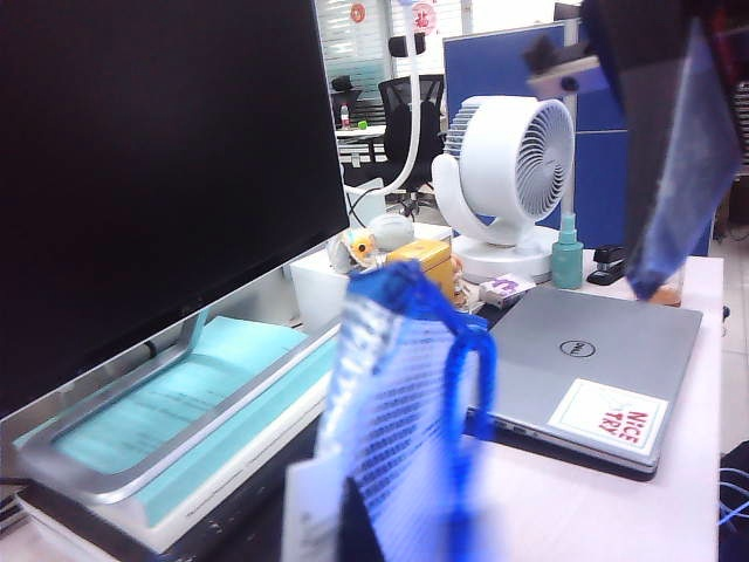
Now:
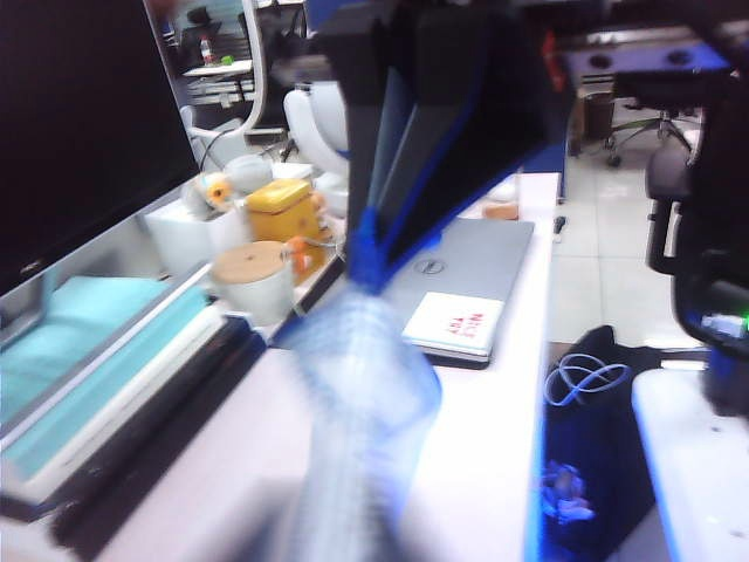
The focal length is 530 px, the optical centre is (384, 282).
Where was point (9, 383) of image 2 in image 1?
[150, 418]
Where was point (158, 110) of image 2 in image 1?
[320, 165]
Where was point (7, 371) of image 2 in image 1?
[149, 406]
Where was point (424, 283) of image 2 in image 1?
[571, 368]
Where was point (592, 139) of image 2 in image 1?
[739, 224]
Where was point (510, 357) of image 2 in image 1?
[680, 471]
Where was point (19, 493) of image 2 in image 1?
[143, 539]
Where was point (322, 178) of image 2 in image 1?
[457, 241]
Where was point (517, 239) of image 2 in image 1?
[683, 329]
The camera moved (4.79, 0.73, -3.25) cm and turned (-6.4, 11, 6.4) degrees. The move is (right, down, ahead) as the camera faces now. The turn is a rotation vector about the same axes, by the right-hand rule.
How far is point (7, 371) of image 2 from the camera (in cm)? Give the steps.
Same point in image 1: (149, 406)
Lens distortion: small
With the camera's turn undone = (149, 406) rotated by (6.4, -11, -6.4) degrees = (36, 388)
Parallax in x = 36 − 7 = 29 px
Pixels from centre = 36 − 384 = -348 px
Depth = (focal length × move right − pixels from centre × move ahead) / parallax = (530 × 4.79 − (-348) × (-3.25)) / 29 = (2538.7 − 1131) / 29 = 1407.7 / 29 = 48.5 cm
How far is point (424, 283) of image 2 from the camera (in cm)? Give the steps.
Same point in image 1: (571, 368)
Lens distortion: small
With the camera's turn undone = (571, 368) rotated by (6.4, -11, -6.4) degrees = (466, 291)
Parallax in x = 466 − 424 = 42 px
Pixels from centre = 466 − 384 = 82 px
Depth = (focal length × move right − pixels from centre × move ahead) / parallax = (530 × 4.79 − 82 × (-3.25)) / 42 = (2538.7 − (-266.5)) / 42 = 2805.2 / 42 = 66.8 cm
